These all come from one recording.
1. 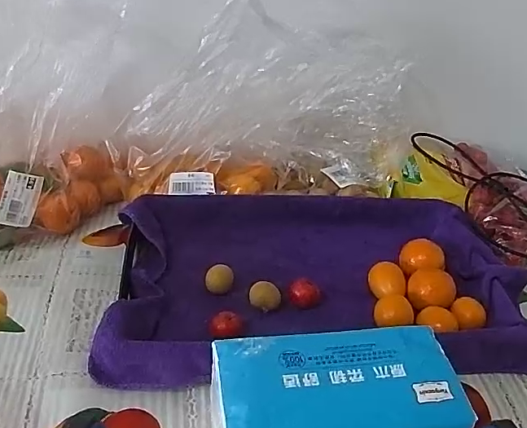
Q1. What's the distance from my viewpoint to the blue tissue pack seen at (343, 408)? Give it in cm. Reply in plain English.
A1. 26.8 centimeters.

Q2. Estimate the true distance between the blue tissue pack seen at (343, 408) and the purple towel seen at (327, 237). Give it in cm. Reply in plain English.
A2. approx 26.3 centimeters

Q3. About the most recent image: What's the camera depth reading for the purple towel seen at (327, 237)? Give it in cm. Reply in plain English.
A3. Somewhere near 51.5 centimeters.

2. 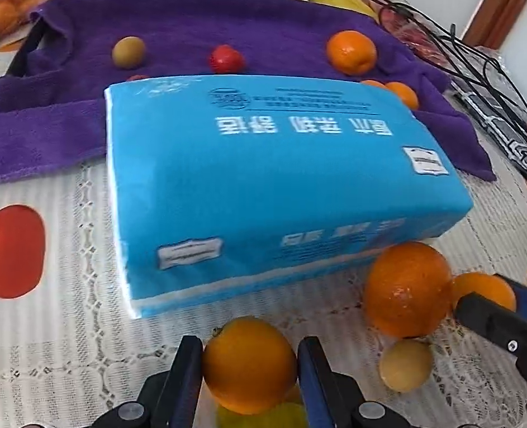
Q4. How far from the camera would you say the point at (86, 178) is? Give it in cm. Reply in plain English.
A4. About 16.4 centimeters.

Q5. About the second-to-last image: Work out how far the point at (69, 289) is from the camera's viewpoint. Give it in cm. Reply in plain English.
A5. Approximately 42.2 centimeters.

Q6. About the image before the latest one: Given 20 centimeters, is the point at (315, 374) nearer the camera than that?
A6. no

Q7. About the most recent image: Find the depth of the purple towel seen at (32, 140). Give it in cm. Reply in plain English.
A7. It's about 13.8 centimeters away.

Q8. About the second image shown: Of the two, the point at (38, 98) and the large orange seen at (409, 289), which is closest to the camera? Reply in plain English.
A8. Closer: the large orange seen at (409, 289)

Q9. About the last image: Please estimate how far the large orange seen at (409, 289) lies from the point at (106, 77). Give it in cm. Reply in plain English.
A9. I'd say 23.0 centimeters.

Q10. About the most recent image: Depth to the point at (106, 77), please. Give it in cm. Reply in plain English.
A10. The point at (106, 77) sits about 21.5 centimeters away.

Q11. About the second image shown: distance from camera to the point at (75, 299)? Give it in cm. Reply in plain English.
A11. I'd say 12.6 centimeters.

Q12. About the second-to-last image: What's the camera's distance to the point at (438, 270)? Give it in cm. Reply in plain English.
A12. 42.3 centimeters.

